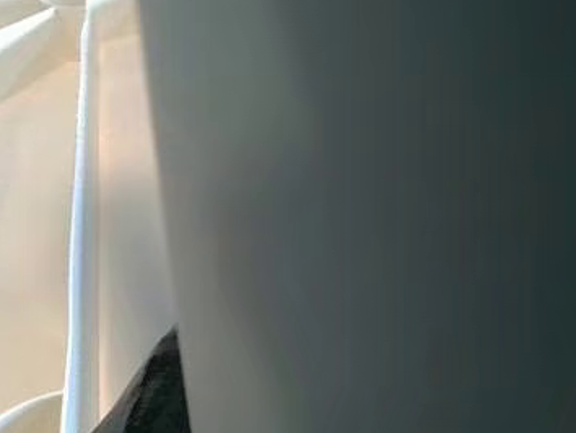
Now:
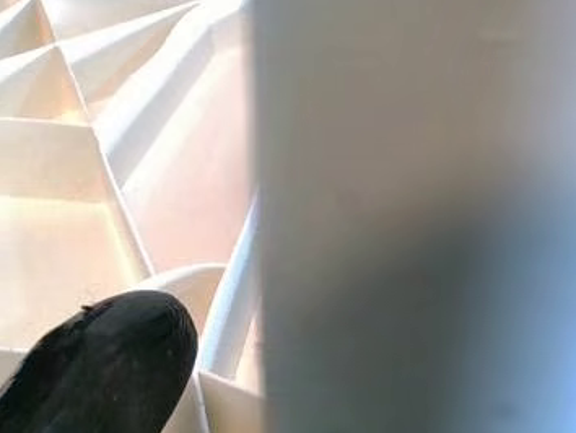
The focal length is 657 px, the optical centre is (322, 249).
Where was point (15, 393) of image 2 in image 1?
on the gripper
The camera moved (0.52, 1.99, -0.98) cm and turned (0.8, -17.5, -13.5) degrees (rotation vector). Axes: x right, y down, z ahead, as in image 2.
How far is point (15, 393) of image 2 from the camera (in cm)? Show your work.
In image 1: it moves with the camera, so can't triangulate
Estimated depth ≈ 6.9 cm
